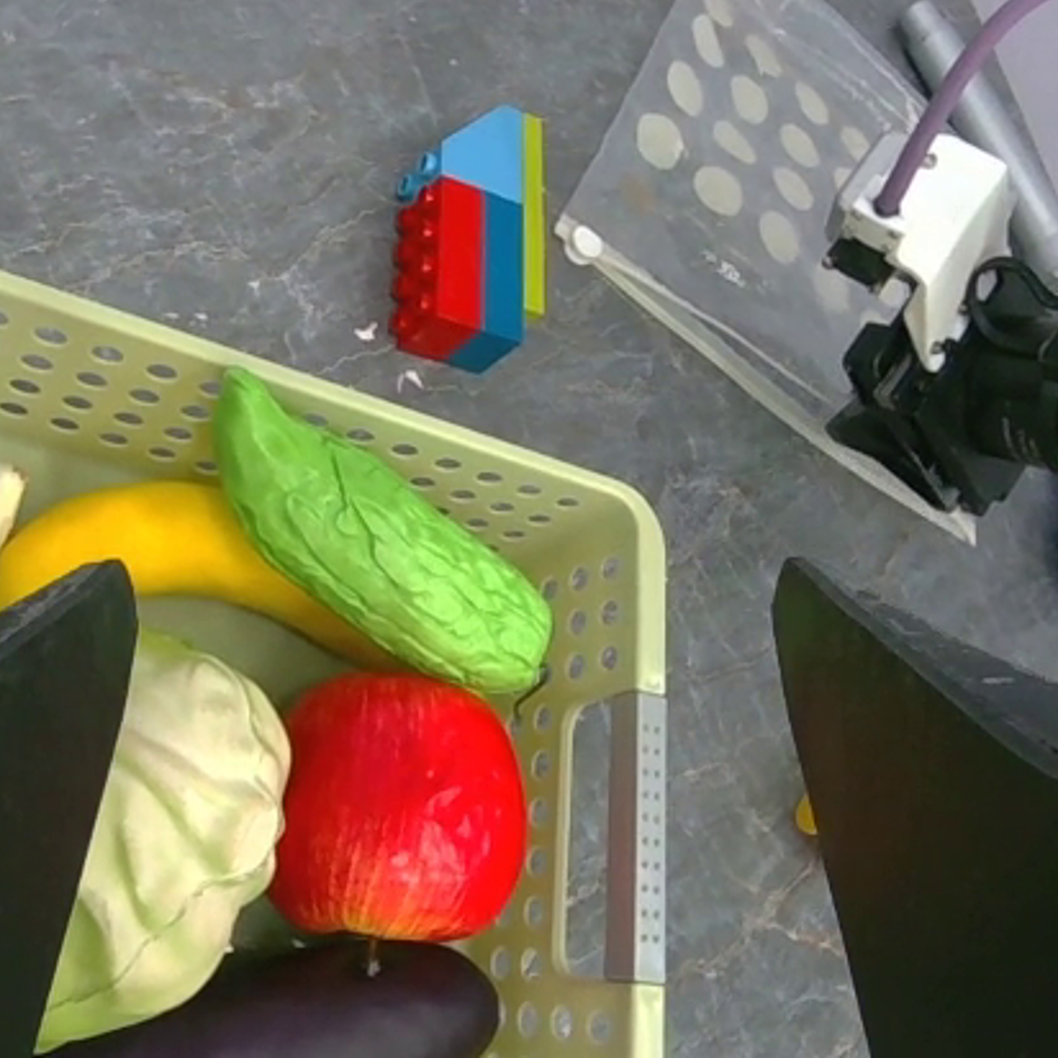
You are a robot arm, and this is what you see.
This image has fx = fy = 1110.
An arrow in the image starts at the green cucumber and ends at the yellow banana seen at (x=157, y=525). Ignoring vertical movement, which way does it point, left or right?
Left.
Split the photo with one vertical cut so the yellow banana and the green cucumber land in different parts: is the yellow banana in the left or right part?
Left.
